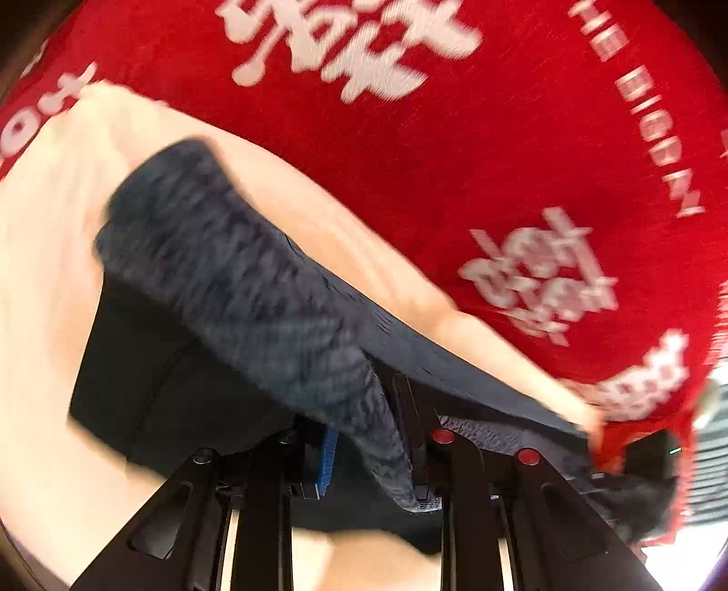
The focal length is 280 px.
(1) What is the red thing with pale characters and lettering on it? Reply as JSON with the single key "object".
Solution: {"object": "red cloth"}
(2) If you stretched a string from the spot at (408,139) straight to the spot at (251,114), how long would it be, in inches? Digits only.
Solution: 4.0
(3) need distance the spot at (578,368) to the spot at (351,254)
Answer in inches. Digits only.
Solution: 11.1
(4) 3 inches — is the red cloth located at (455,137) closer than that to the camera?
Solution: nope
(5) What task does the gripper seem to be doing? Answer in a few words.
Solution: Picking up or folding dark clothing
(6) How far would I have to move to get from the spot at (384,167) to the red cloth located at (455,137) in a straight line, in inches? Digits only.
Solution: 1.9
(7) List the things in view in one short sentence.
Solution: There is a black gripper, some dark grey and black clothing, a red cloth with pale characters and lettering, and a cream-coloured surface.
